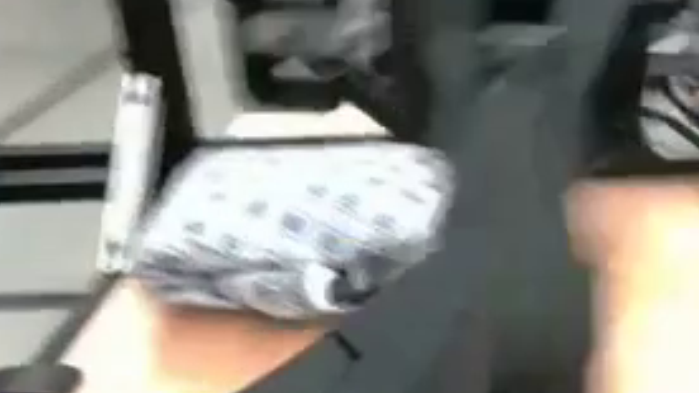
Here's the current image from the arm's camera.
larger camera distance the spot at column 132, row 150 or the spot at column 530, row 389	spot at column 132, row 150
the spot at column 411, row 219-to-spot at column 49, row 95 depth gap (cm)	301.9
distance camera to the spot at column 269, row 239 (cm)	53.8
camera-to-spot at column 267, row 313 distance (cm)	55.5
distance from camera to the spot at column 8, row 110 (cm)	346.3
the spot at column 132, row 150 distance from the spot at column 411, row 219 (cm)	24.4
